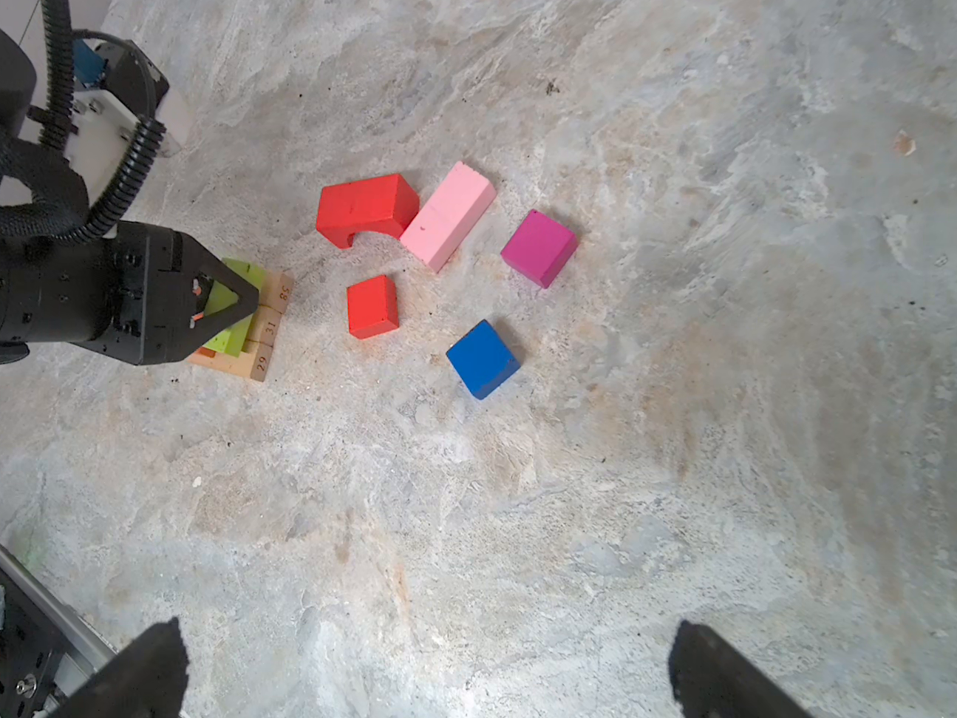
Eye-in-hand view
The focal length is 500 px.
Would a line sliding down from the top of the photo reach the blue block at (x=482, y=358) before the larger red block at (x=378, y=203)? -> no
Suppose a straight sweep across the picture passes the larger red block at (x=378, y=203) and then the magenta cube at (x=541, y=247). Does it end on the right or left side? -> right
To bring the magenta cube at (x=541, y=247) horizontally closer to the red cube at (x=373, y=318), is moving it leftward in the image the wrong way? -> no
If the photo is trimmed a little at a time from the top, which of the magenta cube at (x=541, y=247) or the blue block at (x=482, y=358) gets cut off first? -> the magenta cube
